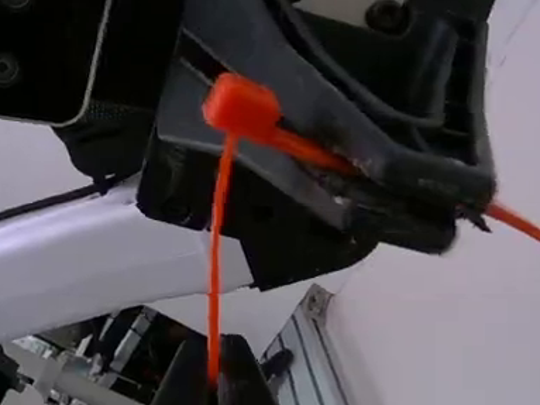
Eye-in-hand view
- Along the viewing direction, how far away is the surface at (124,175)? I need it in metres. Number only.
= 0.241
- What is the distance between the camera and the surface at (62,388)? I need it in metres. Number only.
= 1.067
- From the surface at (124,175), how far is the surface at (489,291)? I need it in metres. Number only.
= 0.439
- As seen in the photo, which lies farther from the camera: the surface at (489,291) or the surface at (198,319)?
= surface at (198,319)
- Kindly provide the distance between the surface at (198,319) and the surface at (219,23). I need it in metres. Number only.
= 0.748
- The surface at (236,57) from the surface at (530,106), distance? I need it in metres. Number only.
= 0.626
